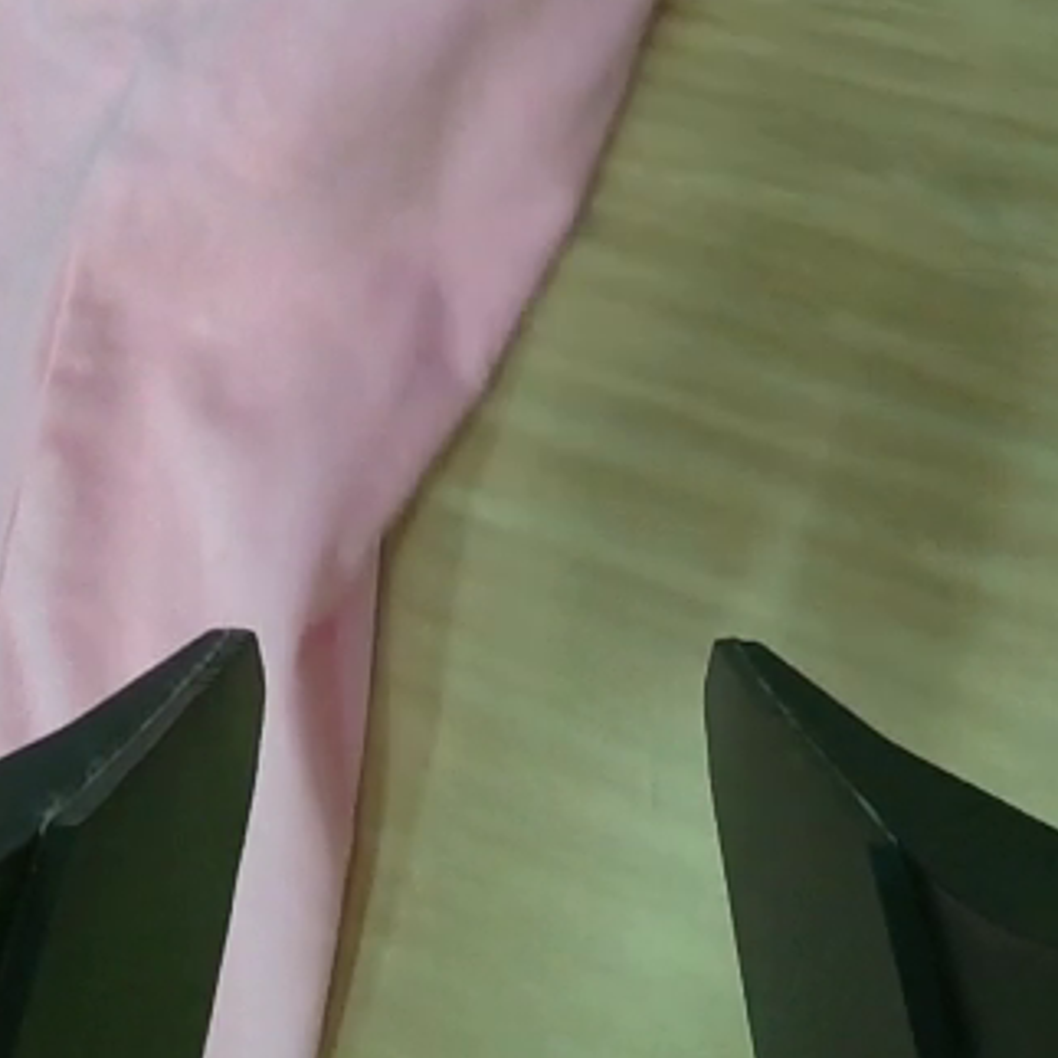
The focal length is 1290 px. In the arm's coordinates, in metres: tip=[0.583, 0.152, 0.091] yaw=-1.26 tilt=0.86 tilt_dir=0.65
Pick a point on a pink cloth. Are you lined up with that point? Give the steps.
Pink cloth: at (60, 129)
Spot straight below the gripper: (636, 582)
Offset right in the image ~ -0.114 m
Offset up in the image ~ 0.083 m
Image right, in the arm's axes = (cos(yaw), sin(yaw)) = (cos(-1.26), sin(-1.26)) = (0.306, -0.952)
Image up, in the arm's axes = (-sin(yaw), cos(yaw)) = (0.952, 0.306)
Move = offset right * image right + offset up * image up = -0.114 * (0.306, -0.952) + 0.083 * (0.952, 0.306) = (0.044, 0.134) m
Target = tip + move = (0.583, 0.152) + (0.044, 0.134) = (0.627, 0.286) m
Length of the move = sqrt(0.044**2 + 0.134**2) = 0.141 m
Lined up (within 0.02 m)? 0.141 >= 0.02, so no
